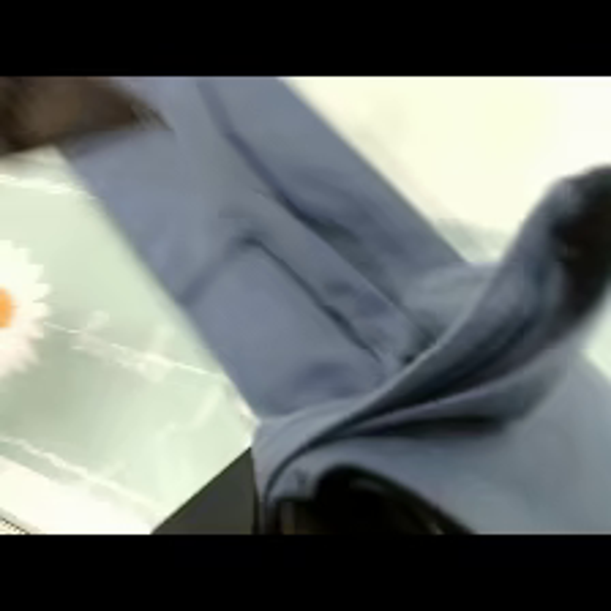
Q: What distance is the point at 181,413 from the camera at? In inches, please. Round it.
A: The point at 181,413 has a depth from the camera of 20 in.
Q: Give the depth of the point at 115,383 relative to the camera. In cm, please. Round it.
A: Seen from the camera, the point at 115,383 lies at a depth of 54 cm.
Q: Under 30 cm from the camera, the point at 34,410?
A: no
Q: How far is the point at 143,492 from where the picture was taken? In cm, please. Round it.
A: In this image, the depth of the point at 143,492 is roughly 53 cm.
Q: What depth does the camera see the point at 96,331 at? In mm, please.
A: Measured from the camera, the point at 96,331 is 548 mm away.
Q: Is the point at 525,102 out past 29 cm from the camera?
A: yes
